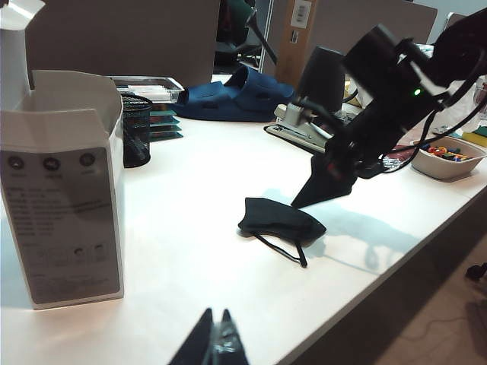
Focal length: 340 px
**Do I correct left or right to get aligned with the mask?**
Right

**So how far away from us is the mask in this picture in centimetres?**
About 48.7 centimetres

